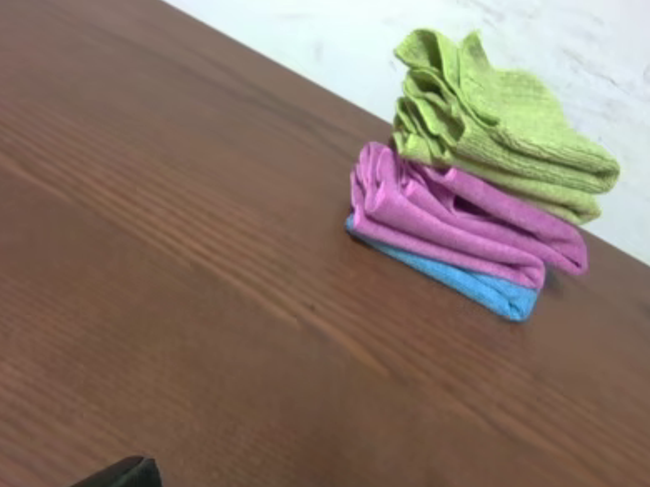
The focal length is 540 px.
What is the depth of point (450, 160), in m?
0.363
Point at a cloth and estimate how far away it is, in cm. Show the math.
Position in the image: (494, 292)
Edges: (358, 240), (531, 308)
Apparent size = √((531 − 358)² + (308 − 240)²) = 186 px
Actual size ≈ 14.1 cm
Distance = focal length × actual size / apparent size = 540 × 14.1 / 186 = 40.9 cm
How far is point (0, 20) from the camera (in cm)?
43.8
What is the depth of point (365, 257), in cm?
40.2
